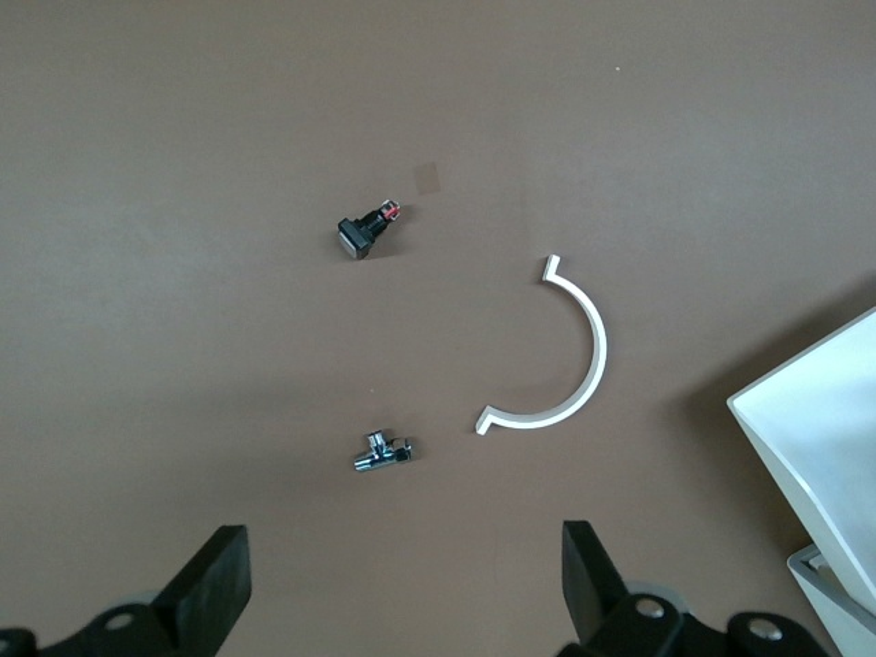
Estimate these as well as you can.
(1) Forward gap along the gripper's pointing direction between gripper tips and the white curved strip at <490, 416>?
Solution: 36.9 centimeters or so.
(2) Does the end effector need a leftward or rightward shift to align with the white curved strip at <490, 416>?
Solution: Pretty sure it's right.
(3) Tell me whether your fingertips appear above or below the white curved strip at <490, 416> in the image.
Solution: In the image, the fingertips are below the white curved strip at <490, 416>.
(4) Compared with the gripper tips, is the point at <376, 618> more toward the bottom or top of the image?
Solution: The point at <376, 618> is closer to the bottom edge than the gripper tips.
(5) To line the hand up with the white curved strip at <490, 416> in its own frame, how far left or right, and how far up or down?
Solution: Move 5.9 centimeters right and 5.3 centimeters down.
